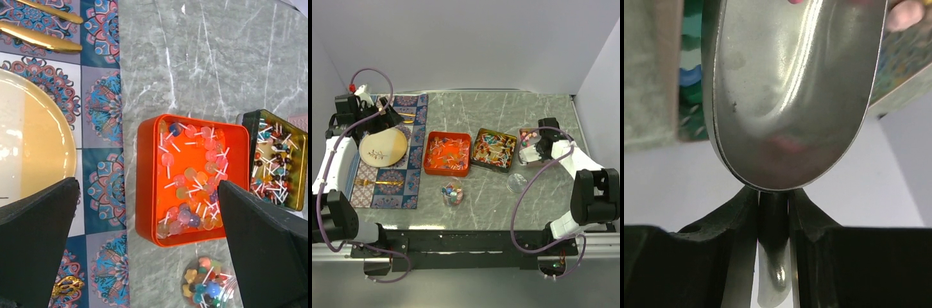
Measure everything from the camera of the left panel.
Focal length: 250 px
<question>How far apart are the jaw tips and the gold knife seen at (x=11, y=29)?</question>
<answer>284 millimetres</answer>
